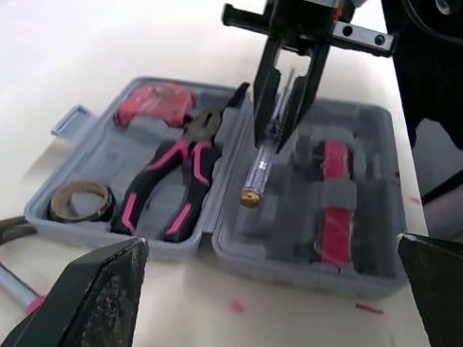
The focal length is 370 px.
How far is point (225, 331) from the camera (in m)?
0.20
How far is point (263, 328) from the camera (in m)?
0.21
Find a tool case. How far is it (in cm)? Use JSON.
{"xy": [267, 244], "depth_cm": 23.3}
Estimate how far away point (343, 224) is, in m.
0.23
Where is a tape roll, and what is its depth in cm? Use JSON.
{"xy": [60, 204], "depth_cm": 24.8}
